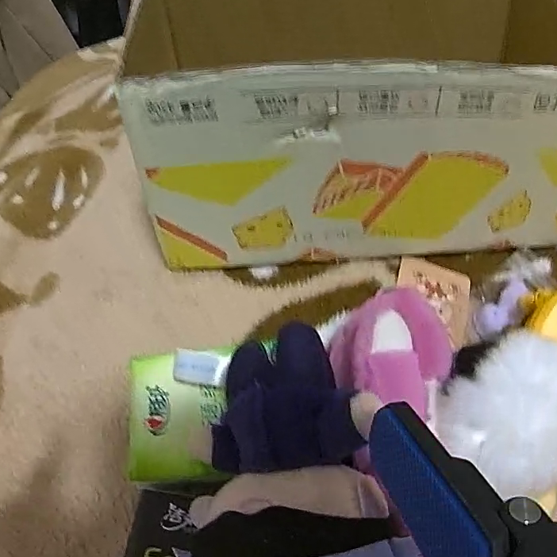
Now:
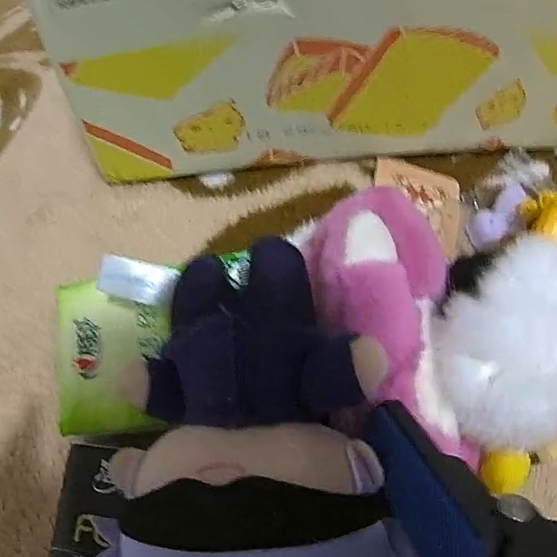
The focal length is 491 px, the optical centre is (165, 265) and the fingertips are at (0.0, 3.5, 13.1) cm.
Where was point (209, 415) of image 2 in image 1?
[253, 464]
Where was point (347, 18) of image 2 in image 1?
[384, 146]
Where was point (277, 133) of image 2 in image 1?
[319, 236]
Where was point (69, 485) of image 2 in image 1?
[139, 523]
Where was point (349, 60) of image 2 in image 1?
[383, 179]
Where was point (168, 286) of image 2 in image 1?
[226, 367]
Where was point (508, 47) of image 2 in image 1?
[517, 164]
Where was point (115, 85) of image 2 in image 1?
[189, 190]
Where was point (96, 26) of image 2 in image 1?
[179, 142]
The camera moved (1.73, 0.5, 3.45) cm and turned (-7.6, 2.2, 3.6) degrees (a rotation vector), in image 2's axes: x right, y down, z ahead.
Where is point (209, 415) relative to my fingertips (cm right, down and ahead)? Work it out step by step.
Same point in image 1: (253, 464)
Lens distortion: too large to triangulate
Depth by eye ≈ 11.0 cm
Right of the camera = (x - centre x) × depth / focal length = (209 - 165) × 11.0 / 491 = 1.0 cm
Down from the camera = (y - centre y) × depth / focal length = (415 - 265) × 11.0 / 491 = 3.4 cm
Offset = (right, down, depth) - fingertips = (1.0, 3.4, 11.0) - (0.0, 3.5, 13.1) = (1.0, -0.1, -2.1) cm
Is that point where the fingertips would close? yes
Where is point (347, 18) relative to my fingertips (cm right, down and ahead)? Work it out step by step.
Same point in image 1: (384, 146)
Lens distortion: too large to triangulate
Depth by eye ≈ 13.8 cm
Right of the camera ≈ 6.0 cm
Down from the camera ≈ -8.1 cm
Offset = (right, down, depth) - fingertips = (6.0, -8.1, 13.8) - (0.0, 3.5, 13.1) = (6.0, -11.6, 0.7) cm
Is that point where the fingertips would close? no
